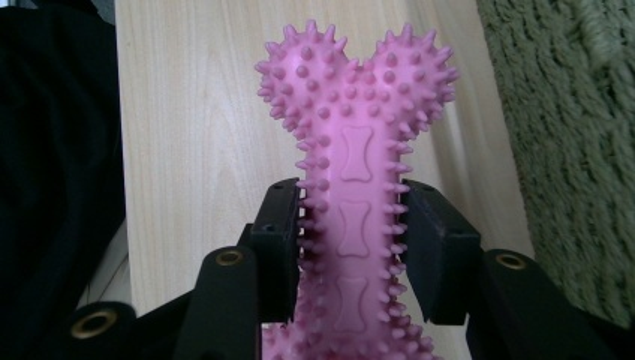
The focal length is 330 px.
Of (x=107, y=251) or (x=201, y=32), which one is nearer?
(x=201, y=32)

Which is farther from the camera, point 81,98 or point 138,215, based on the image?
point 81,98

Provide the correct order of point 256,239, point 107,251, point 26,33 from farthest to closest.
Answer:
point 26,33 > point 107,251 > point 256,239

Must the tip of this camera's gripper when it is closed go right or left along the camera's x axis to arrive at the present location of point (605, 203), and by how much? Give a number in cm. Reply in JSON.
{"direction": "right", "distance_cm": 10.2}

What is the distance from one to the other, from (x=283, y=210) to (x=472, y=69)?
17.4cm

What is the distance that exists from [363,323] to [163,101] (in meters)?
0.202

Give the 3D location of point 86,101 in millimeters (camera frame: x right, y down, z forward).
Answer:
(-212, -72, 296)

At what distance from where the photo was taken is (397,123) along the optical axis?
78mm

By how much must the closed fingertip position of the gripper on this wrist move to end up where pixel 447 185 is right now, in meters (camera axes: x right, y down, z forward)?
(0.067, -0.003, 0.076)

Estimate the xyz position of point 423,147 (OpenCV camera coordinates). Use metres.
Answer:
(0.063, -0.019, 0.193)

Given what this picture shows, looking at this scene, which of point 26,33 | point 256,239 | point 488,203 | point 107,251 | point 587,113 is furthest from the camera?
point 26,33

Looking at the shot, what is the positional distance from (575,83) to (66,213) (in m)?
0.349

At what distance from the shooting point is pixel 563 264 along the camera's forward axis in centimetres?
15.4

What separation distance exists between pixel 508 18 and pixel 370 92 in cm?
14.1

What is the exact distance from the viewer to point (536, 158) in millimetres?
162

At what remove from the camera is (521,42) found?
0.528ft

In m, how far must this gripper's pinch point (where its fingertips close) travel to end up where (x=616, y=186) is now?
0.101

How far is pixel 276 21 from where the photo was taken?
21.7 centimetres

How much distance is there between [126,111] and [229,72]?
76mm

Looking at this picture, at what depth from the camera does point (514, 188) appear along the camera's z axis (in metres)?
0.184

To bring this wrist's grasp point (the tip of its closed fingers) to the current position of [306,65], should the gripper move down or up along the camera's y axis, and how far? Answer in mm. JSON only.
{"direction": "up", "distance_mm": 35}

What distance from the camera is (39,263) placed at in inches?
10.36

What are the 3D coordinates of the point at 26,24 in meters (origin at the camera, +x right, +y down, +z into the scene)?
(-0.290, -0.155, 0.324)

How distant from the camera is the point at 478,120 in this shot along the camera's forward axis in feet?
0.627

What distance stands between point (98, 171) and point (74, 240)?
0.059 metres

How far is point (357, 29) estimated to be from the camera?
0.687 feet

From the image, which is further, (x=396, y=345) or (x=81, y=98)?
(x=81, y=98)
